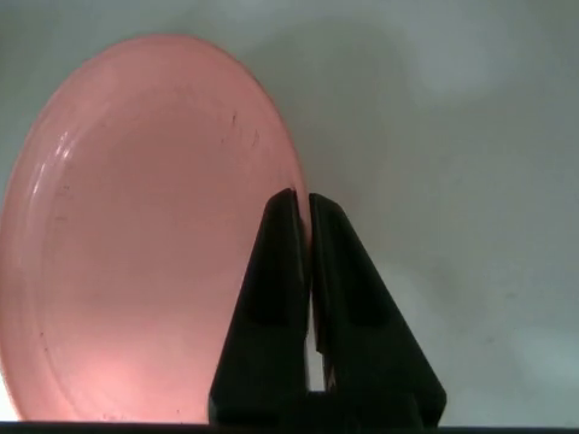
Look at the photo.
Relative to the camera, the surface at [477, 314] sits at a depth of 14.2 centimetres.
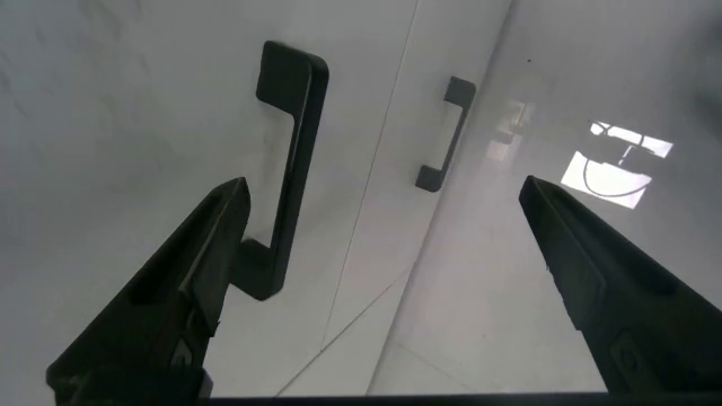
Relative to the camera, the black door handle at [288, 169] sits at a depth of 14.9 centimetres.
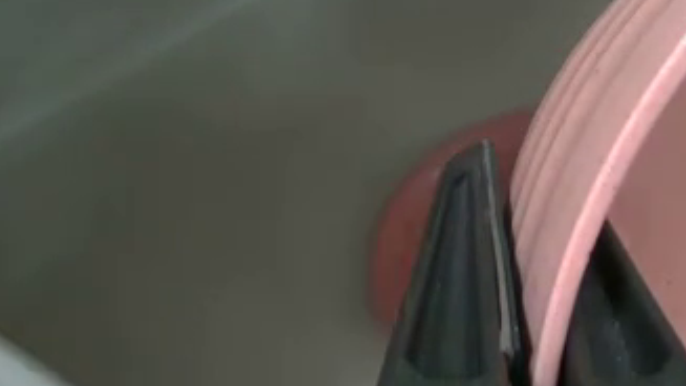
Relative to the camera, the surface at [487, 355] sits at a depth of 7.6 centimetres.
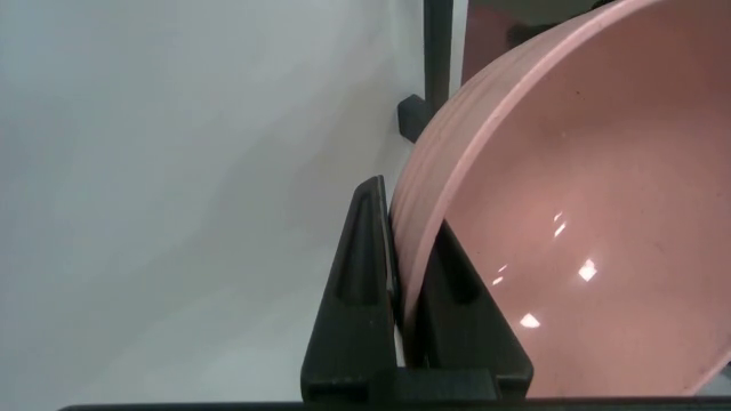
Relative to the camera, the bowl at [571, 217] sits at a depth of 15.9 centimetres.
